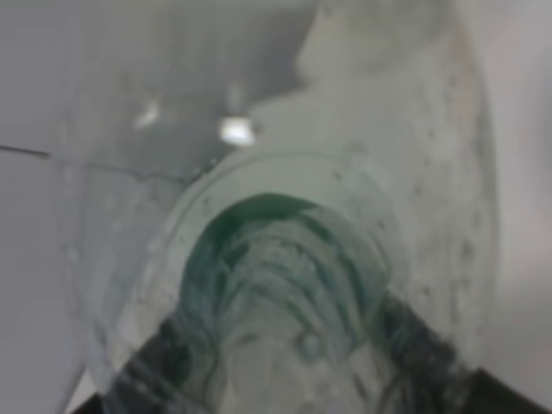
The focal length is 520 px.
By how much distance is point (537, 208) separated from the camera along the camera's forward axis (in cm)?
18.6

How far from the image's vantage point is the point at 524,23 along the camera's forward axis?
0.198m

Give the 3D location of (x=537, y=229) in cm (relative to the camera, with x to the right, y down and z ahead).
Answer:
(9.0, 0.7, 18.5)

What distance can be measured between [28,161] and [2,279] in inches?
5.58

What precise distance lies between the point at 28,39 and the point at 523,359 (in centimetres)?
36.1

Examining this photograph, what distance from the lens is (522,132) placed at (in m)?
0.194

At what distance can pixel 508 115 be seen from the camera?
7.85 inches

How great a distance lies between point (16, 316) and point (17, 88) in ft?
0.855

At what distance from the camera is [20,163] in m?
0.437

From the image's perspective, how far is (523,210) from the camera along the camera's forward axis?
190 mm

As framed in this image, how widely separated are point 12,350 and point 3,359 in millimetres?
17

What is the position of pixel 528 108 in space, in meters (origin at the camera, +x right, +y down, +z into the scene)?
(0.090, -0.037, 0.193)

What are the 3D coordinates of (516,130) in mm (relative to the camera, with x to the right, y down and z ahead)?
(87, -29, 196)

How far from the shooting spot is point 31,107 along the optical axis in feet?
1.327

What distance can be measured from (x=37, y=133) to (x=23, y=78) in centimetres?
5.1

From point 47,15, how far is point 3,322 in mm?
331

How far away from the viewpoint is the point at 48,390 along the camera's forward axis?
61.9 cm

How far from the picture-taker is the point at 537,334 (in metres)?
0.182
